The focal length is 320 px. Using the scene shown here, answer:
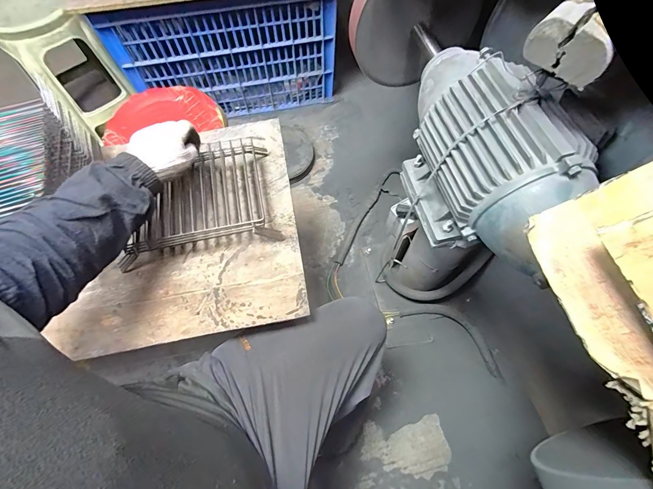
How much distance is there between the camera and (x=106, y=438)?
239 millimetres

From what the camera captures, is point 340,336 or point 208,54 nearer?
point 340,336

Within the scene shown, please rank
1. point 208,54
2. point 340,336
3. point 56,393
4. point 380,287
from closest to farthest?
point 56,393, point 340,336, point 380,287, point 208,54

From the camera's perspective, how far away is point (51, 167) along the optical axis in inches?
21.28

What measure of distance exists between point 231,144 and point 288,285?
11.69 inches

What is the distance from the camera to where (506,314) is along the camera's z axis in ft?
3.01

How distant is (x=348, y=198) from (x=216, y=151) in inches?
26.61

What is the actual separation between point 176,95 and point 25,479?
1.00 m

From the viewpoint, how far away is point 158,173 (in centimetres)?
49.8

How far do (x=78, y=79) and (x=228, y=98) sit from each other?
71.9cm

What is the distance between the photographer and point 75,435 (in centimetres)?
22.5

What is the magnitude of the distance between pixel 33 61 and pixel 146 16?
424 millimetres

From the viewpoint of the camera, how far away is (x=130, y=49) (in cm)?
113.3

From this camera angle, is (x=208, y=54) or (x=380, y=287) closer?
(x=380, y=287)

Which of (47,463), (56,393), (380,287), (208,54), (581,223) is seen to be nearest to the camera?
(47,463)

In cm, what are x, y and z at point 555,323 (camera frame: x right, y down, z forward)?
(58.5, 20.1, 80.9)

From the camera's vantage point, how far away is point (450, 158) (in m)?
0.52

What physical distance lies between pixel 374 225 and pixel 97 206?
34.99 inches

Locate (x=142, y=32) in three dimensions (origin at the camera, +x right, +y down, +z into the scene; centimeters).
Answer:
(-63.3, -72.9, 109.2)

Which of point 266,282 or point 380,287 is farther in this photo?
point 380,287

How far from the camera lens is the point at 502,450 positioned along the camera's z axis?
0.82 meters

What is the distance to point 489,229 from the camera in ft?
1.55

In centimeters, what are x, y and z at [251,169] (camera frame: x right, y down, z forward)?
(-15.5, -15.7, 66.1)
